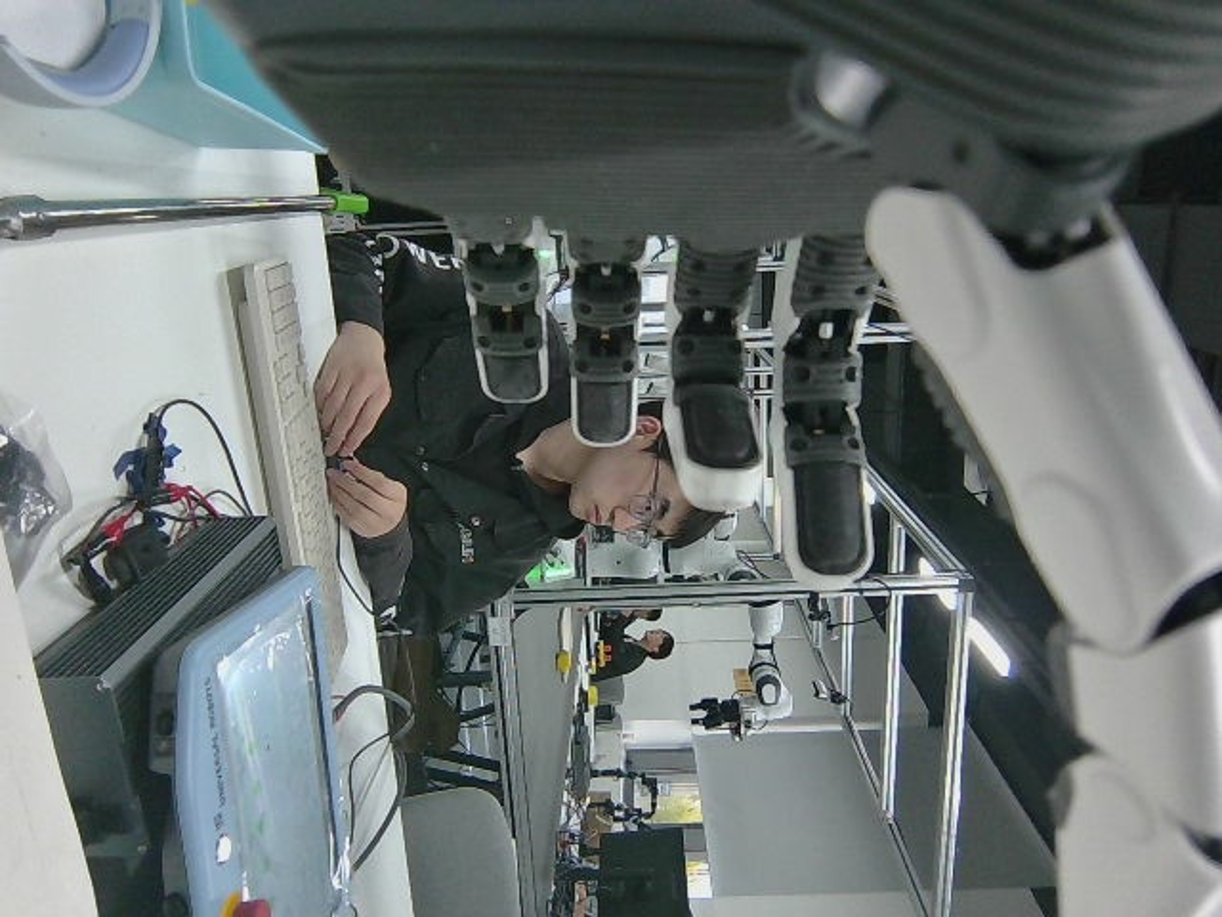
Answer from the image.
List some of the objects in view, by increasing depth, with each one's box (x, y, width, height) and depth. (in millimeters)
- clear plastic bag: [0, 394, 71, 191], 480 mm
- black cable connector: [137, 413, 29, 91], 631 mm
- white keyboard: [237, 260, 109, 407], 801 mm
- gray chair: [401, 787, 120, 130], 1318 mm

